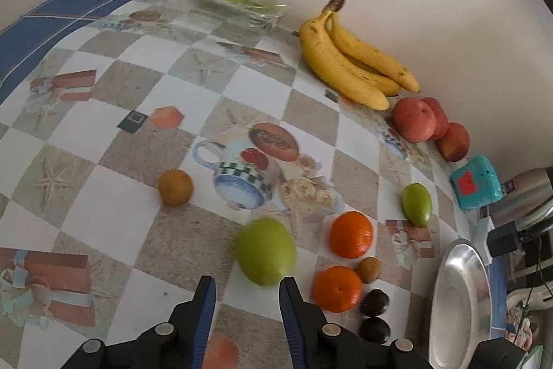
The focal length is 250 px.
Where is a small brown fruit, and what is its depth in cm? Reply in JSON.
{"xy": [175, 182], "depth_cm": 16.6}
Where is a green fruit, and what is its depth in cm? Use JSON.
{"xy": [266, 251], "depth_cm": 15.7}
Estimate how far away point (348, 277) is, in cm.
17.1
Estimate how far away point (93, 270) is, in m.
0.15
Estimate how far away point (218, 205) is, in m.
0.19
